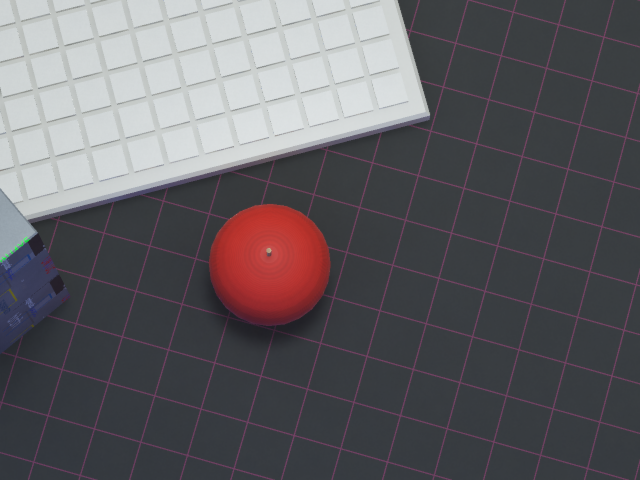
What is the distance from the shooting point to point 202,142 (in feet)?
4.41

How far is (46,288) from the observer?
1286mm

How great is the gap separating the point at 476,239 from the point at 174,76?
181 millimetres

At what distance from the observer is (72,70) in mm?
1350

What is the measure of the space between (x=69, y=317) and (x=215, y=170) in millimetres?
109

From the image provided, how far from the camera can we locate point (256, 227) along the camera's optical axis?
1.30 meters

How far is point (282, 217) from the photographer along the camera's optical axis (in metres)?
1.30

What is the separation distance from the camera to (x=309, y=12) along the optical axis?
135.7 centimetres

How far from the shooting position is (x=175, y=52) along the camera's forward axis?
1.36 metres

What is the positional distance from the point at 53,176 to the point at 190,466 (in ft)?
0.55

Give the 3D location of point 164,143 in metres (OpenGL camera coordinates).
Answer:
(-0.082, 0.051, -1.343)

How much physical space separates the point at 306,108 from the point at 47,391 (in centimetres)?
20.1

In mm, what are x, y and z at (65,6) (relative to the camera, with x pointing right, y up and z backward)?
(-135, 124, -1357)

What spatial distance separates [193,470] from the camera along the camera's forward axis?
1327 millimetres

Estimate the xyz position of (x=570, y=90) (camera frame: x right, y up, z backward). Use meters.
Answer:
(0.134, 0.080, -1.368)

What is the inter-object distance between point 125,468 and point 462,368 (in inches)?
7.21

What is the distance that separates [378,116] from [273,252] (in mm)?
108

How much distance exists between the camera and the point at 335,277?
134.7 cm
